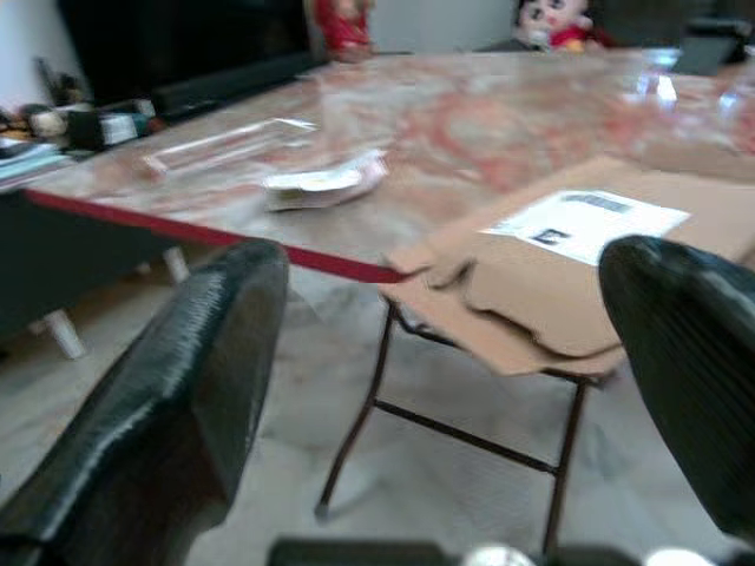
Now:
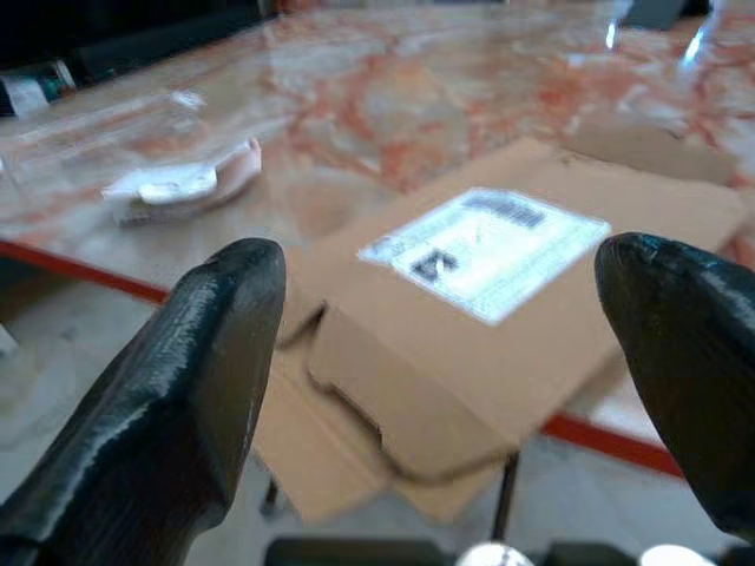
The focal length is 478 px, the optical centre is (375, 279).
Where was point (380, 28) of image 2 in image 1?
[445, 71]
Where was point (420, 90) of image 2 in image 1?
[497, 119]
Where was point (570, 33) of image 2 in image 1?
[621, 76]
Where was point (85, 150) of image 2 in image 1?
[218, 161]
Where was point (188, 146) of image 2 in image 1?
[307, 159]
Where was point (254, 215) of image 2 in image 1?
[384, 207]
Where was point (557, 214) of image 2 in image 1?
[641, 205]
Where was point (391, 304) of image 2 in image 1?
[522, 260]
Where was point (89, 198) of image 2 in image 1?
[236, 195]
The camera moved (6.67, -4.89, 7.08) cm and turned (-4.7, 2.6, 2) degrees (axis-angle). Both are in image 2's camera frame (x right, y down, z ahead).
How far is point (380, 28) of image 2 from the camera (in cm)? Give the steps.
In image 1: (445, 71)
Lens distortion: small
Corrected for the turn = (445, 71) rotated by (4.7, -2.6, -2) degrees = (417, 22)
Disparity in x = 417 − 380 = 37 px
Pixels from centre = 417 − 375 = 42 px
Depth = (focal length × move right − pixels from centre × move ahead) / disparity = (478 × 6.67 − 42 × 7.08) / 37 = (3188.26 − 297.36) / 37 = 2890.9 / 37 = 78.1 cm
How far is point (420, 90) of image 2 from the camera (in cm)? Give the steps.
In image 1: (497, 119)
Lens distortion: small
Corrected for the turn = (497, 119) rotated by (4.7, -2.6, -2) degrees = (471, 72)
Disparity in x = 471 − 420 = 51 px
Pixels from centre = 471 − 375 = 96 px
Depth = (focal length × move right − pixels from centre × move ahead) / disparity = (478 × 6.67 − 96 × 7.08) / 51 = (3188.26 − 679.68) / 51 = 2508.58 / 51 = 49.2 cm
